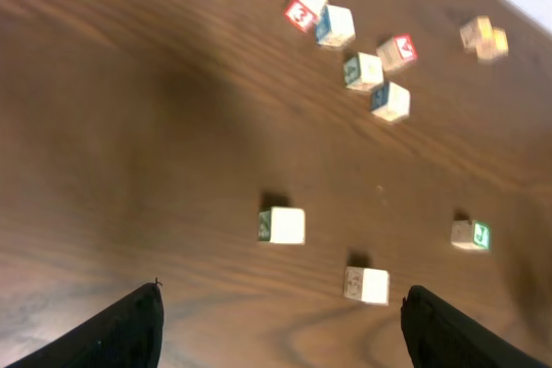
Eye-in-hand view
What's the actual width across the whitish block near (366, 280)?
3.0 cm.
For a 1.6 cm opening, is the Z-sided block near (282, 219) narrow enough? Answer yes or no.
No.
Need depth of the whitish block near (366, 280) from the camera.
31.1 cm.
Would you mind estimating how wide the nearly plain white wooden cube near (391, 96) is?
4.2 cm.
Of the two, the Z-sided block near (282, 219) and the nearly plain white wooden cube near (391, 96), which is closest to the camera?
The Z-sided block.
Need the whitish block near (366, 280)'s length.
4.3 cm.
